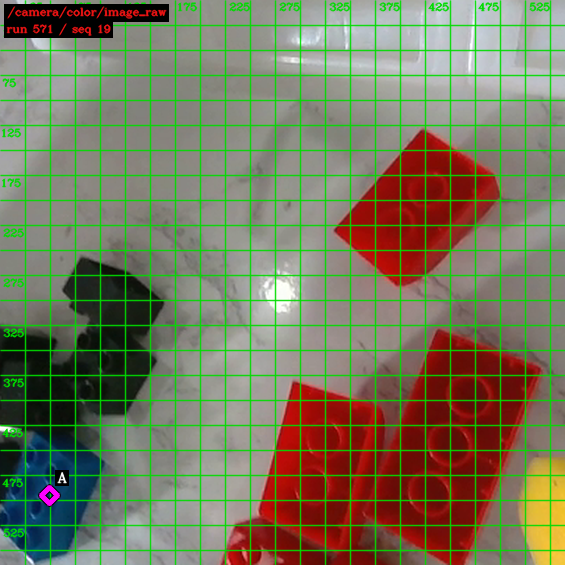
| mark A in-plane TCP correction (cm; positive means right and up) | -9.0, -12.0 |
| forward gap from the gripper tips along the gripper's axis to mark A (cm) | 10.9 |
